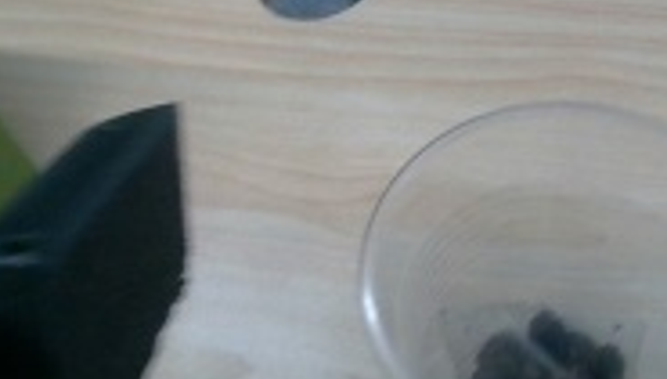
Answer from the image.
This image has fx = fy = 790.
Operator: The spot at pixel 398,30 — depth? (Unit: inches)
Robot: 11.8 inches from the camera.
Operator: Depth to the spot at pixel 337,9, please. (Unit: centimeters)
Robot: 32.9 centimeters.
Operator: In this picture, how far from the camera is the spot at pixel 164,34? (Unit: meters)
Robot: Around 0.320 meters.
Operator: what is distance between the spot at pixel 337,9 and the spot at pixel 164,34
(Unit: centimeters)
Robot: About 7.2 centimeters, straight-line.
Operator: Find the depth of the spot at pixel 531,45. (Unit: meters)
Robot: The camera is 0.283 meters from the spot at pixel 531,45.
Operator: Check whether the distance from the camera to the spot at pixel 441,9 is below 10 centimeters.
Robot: No
